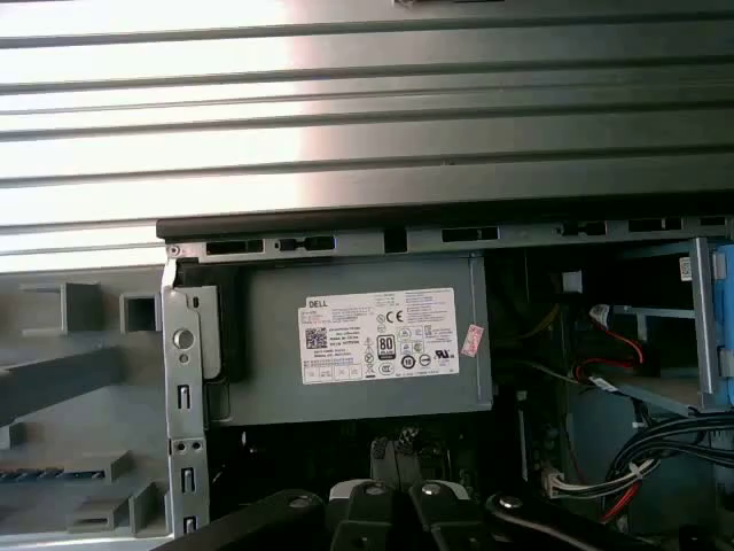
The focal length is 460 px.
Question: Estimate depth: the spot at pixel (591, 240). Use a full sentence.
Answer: By my estimate, the spot at pixel (591, 240) is 21.8 cm from the camera.

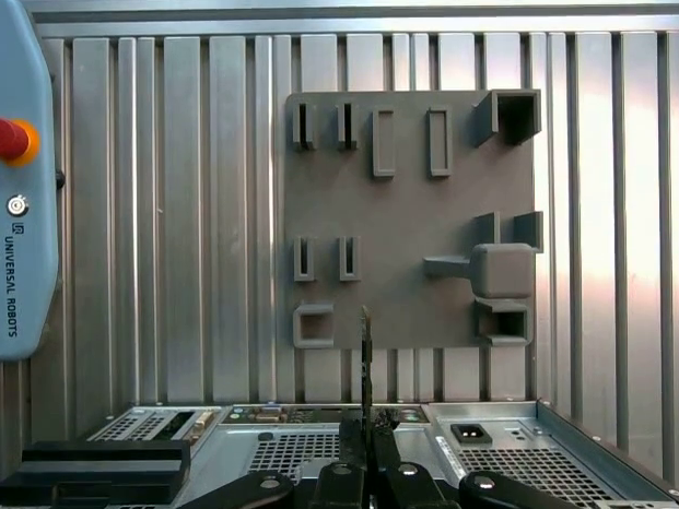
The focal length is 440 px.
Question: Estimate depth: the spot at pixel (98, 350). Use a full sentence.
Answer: By my estimate, the spot at pixel (98, 350) is 36.8 cm from the camera.

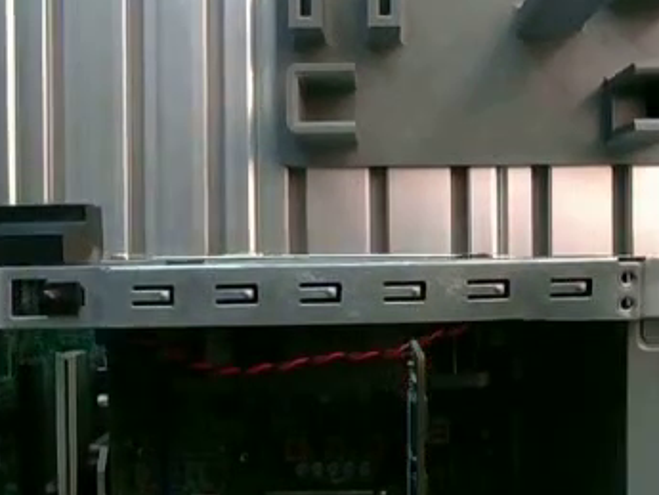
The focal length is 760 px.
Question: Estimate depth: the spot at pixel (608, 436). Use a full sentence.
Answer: By my estimate, the spot at pixel (608, 436) is 22.5 cm from the camera.

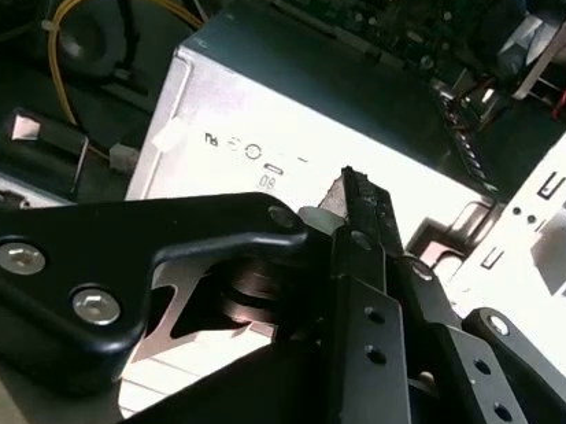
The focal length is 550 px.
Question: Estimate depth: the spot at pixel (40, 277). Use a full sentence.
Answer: By my estimate, the spot at pixel (40, 277) is 7.8 cm from the camera.

